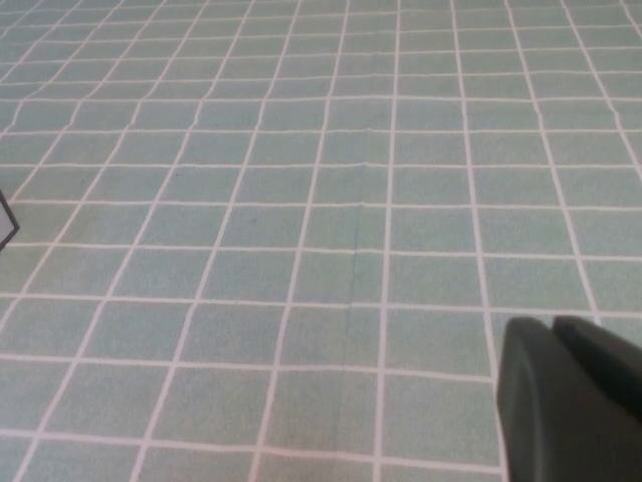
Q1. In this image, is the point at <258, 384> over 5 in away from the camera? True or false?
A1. true

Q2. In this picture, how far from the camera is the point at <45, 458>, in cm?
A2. roughly 24.8 cm

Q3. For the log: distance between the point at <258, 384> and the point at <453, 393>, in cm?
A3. roughly 8.4 cm

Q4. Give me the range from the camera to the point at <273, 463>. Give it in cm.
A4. roughly 23.7 cm

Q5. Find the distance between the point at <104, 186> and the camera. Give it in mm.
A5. roughly 390 mm

